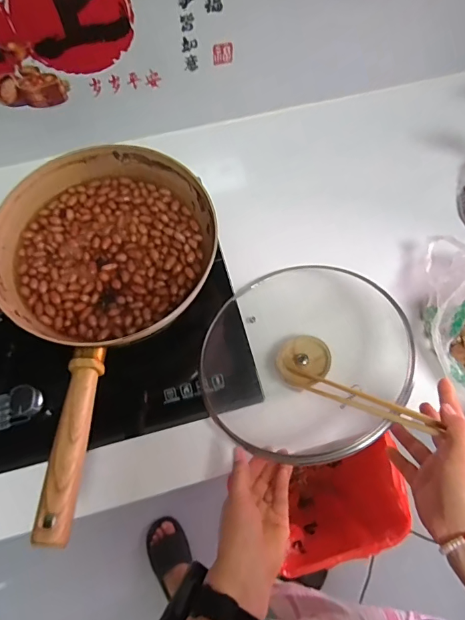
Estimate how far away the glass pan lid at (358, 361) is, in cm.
58.9
